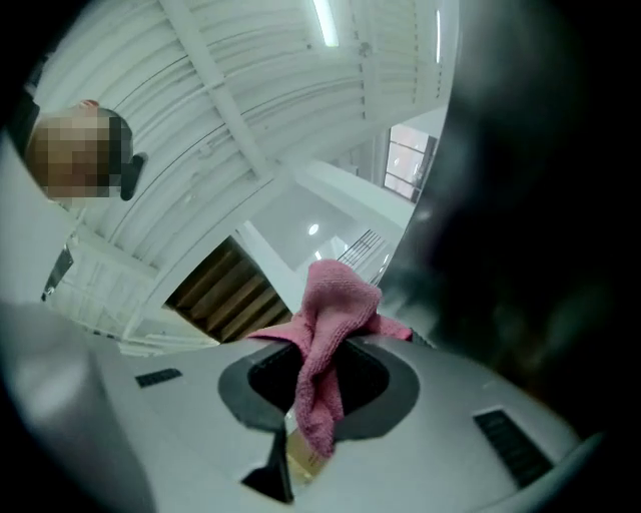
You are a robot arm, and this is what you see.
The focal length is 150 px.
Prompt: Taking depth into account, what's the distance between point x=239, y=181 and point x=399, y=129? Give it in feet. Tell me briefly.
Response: Just about 20.9 feet.

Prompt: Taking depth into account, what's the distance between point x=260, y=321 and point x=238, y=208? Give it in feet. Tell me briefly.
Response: Just about 5.6 feet.

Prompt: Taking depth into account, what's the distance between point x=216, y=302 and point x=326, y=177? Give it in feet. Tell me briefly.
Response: Just about 7.0 feet.

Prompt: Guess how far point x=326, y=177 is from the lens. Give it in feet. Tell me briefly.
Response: Around 4.2 feet.

